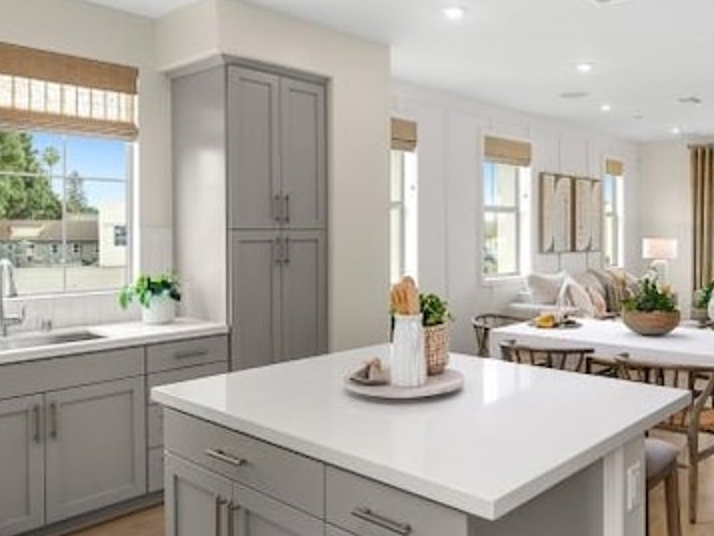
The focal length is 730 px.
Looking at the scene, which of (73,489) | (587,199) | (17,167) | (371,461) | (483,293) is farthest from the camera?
(587,199)

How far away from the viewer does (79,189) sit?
14.4 feet

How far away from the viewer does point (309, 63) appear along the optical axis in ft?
14.8

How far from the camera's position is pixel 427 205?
662 cm

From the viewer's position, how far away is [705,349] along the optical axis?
12.2 feet

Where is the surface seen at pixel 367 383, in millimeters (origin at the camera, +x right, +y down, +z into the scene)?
(34, 350, 2224)

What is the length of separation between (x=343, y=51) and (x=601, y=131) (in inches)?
205

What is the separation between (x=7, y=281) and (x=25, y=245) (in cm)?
34

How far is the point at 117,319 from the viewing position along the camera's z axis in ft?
14.3

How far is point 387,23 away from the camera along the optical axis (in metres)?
4.55

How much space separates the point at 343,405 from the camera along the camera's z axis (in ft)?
6.80

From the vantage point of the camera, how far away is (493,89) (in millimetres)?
6528

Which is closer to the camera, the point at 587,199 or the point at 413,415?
the point at 413,415

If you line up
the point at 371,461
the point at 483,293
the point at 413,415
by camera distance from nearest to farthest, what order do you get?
1. the point at 371,461
2. the point at 413,415
3. the point at 483,293

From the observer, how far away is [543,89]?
254 inches

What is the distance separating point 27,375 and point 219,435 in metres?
1.61

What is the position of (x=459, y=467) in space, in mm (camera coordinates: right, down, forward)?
(213, 414, 1487)

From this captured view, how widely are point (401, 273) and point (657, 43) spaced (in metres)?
2.84

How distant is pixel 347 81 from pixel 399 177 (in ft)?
6.25

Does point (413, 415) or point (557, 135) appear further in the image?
point (557, 135)

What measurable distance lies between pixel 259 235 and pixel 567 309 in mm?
3644

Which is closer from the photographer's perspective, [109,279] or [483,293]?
[109,279]

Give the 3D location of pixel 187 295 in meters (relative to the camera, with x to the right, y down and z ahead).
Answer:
(-0.98, 0.17, 4.46)
